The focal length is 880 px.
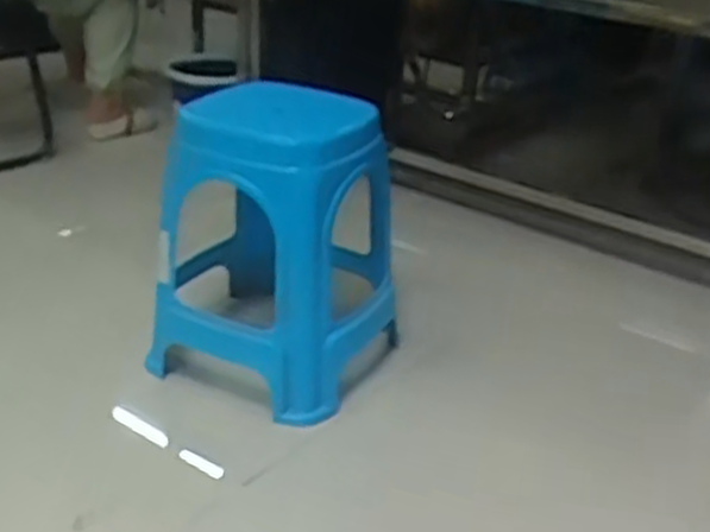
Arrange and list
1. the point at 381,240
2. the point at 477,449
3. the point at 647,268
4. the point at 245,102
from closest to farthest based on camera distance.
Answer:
1. the point at 245,102
2. the point at 381,240
3. the point at 647,268
4. the point at 477,449

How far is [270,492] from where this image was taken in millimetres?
2095

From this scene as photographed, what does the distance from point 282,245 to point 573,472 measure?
105.9 cm

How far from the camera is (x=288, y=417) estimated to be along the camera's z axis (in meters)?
1.360

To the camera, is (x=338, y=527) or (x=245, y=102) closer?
(x=245, y=102)

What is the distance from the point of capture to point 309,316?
135.2cm

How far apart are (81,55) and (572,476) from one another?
63.11 inches

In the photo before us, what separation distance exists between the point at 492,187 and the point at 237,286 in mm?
640

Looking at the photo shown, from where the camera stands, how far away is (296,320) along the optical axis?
1344 mm

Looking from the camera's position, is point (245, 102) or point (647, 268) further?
point (647, 268)

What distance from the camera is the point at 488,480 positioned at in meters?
2.047

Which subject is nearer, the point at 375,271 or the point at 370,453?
the point at 375,271

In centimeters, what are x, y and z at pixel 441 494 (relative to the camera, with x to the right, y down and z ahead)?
(20.7, 54.5, 208.5)

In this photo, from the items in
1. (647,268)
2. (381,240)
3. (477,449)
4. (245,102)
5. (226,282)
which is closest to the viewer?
(245,102)

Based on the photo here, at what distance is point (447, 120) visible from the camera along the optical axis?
8.280 feet

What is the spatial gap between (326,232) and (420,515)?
41.20 inches

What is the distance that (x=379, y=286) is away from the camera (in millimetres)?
1466

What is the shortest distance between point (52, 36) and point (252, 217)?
1.207m

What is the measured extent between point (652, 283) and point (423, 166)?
1.879ft

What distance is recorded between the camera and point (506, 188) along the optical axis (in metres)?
1.924

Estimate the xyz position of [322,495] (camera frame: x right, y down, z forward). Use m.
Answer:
(-0.077, 0.554, 2.122)

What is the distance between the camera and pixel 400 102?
7.894ft

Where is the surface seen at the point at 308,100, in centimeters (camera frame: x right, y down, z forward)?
(-6.7, -24.0, 127.7)
